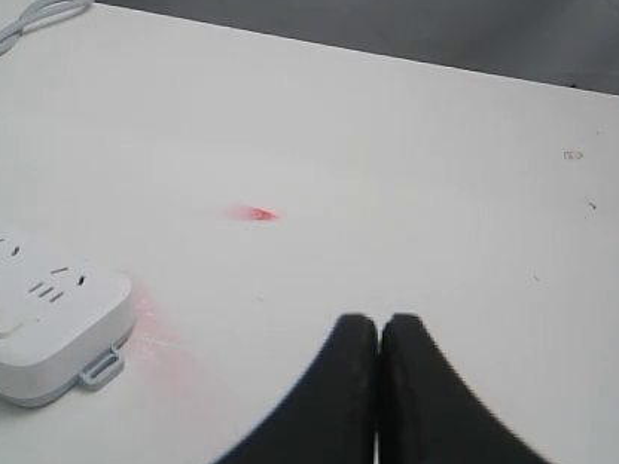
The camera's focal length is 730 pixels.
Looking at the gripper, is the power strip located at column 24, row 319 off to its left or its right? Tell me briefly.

left

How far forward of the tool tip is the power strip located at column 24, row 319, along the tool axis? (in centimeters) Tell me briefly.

18.4 cm ahead.

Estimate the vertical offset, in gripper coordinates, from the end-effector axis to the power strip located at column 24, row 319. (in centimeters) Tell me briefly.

Move the gripper 8.7 cm down.

